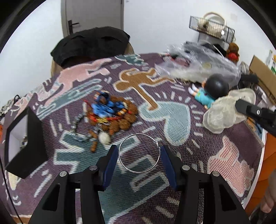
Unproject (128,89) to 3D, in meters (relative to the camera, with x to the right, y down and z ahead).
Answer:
(-0.024, -0.073, 0.253)

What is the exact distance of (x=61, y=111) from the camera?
205mm

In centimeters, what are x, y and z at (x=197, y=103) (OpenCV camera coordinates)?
(14.7, -4.0, 23.4)

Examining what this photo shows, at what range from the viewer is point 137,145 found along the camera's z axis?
0.166 m

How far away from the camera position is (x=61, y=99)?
0.766ft

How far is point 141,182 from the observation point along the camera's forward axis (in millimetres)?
128

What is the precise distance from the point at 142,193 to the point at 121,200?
0.030 metres

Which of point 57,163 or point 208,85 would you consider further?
point 208,85

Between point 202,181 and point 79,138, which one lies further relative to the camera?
point 79,138

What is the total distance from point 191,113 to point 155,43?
1041 millimetres

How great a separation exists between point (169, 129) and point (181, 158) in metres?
0.057

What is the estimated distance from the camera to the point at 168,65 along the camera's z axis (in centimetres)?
29.9

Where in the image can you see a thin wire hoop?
[139, 153]

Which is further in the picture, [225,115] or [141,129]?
[141,129]

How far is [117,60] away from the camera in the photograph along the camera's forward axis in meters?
0.355

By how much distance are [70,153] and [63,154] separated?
1.5 cm

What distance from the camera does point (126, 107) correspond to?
0.611 ft

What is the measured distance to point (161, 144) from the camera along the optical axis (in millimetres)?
168
